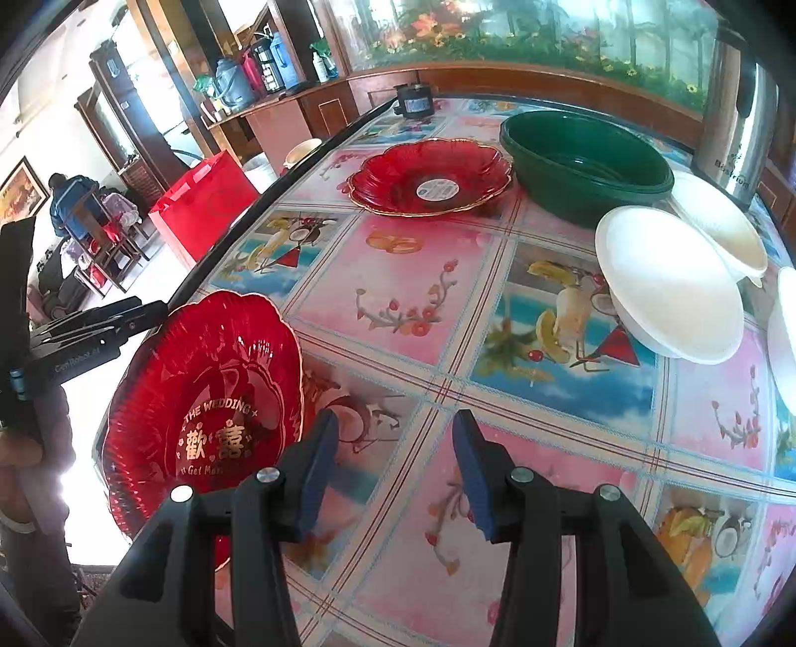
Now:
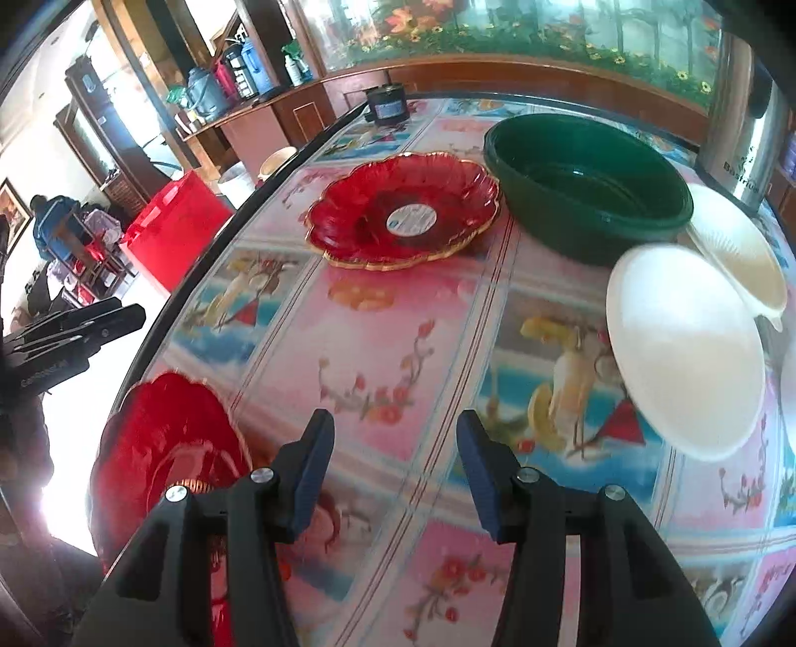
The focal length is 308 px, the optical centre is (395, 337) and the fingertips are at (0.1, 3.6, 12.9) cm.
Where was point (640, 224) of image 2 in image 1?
[626, 188]
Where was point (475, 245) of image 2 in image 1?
[491, 209]
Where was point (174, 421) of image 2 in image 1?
[223, 328]
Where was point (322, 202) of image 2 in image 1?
[361, 172]
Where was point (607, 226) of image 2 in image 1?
[599, 189]
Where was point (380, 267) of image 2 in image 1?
[415, 215]
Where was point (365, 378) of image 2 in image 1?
[398, 302]
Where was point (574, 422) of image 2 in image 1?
[575, 340]
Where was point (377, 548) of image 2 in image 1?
[404, 445]
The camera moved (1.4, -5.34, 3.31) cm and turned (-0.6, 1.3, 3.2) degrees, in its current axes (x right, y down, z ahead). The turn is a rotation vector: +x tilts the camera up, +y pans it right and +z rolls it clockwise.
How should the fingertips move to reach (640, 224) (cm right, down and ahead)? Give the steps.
Match in image 1: (626, 188)
Lens distortion: too large to triangulate
Estimated depth ≈ 12.3 cm
Right of the camera ≈ 13.7 cm
Down from the camera ≈ -6.4 cm
Offset = (right, down, depth) - fingertips = (13.7, -6.4, 12.3) - (0.1, 3.6, 12.9) = (13.6, -10.0, -0.6) cm
Is that point where the fingertips would close? no
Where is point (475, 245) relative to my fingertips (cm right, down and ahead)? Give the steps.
Match in image 1: (491, 209)
Lens distortion: too large to triangulate
Estimated depth ≈ 22.1 cm
Right of the camera ≈ 6.1 cm
Down from the camera ≈ -7.0 cm
Offset = (right, down, depth) - fingertips = (6.1, -7.0, 22.1) - (0.1, 3.6, 12.9) = (6.0, -10.6, 9.2) cm
Is that point where the fingertips would close? no
